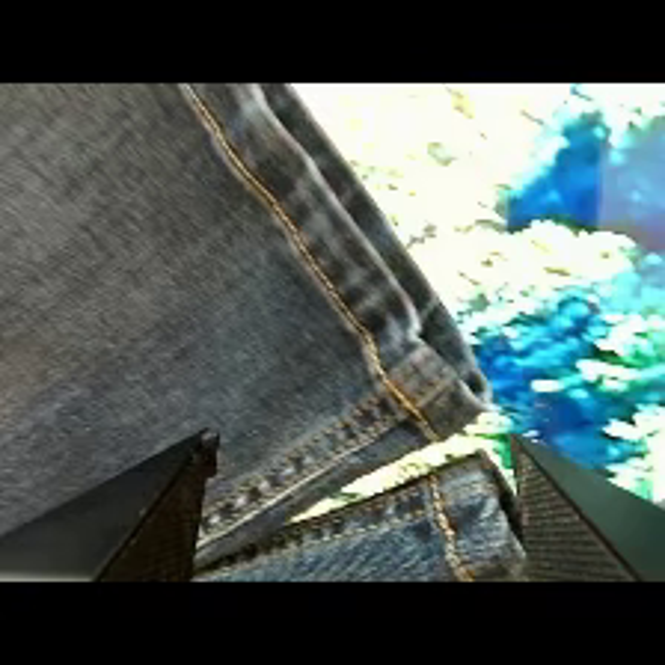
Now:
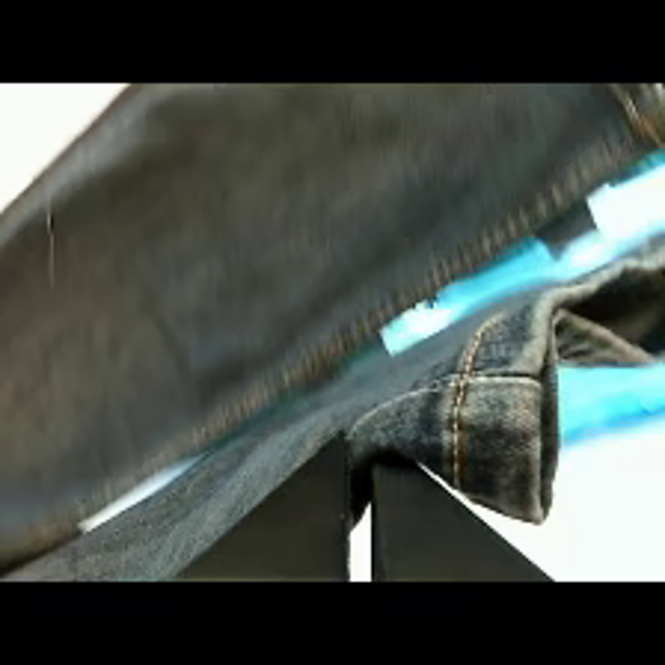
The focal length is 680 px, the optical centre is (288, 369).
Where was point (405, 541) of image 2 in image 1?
on the gripper
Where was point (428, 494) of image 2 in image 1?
on the gripper
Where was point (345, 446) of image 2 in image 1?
on the gripper
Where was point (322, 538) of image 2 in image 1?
on the gripper
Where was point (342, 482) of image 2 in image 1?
on the gripper
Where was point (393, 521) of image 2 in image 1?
on the gripper
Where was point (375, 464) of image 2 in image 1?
on the gripper
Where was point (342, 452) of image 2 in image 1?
on the gripper
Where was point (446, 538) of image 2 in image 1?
on the gripper
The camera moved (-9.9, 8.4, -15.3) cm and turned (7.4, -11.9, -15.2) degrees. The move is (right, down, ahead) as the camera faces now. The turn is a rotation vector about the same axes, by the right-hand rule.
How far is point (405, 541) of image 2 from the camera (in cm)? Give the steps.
Match in image 1: it moves with the camera, so can't triangulate
Estimated depth ≈ 10.9 cm
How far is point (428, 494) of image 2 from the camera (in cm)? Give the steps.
Match in image 1: it moves with the camera, so can't triangulate
Estimated depth ≈ 12.6 cm
